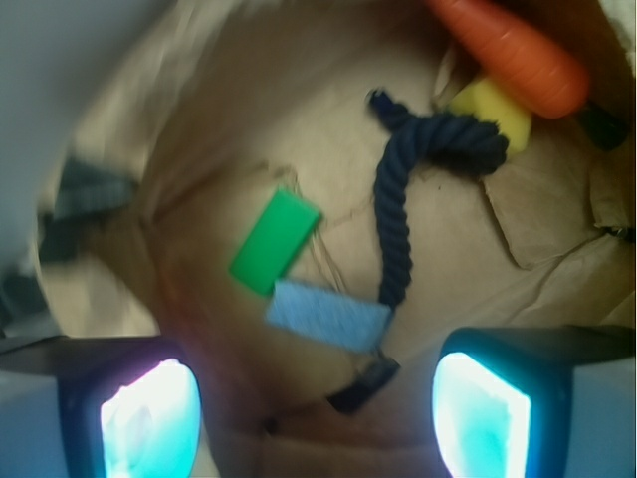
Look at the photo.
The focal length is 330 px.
- Which is nearest the camera out of the orange carrot at pixel (518, 50) and the green block at pixel (275, 242)?
= orange carrot
- Where along the depth axis is the yellow sponge-like block at pixel (493, 108), counting from the camera (millimetres)?
= 159
- Checking: how far is the light-blue speckled block at pixel (328, 314) from my camera right now (millimetres)?
= 170
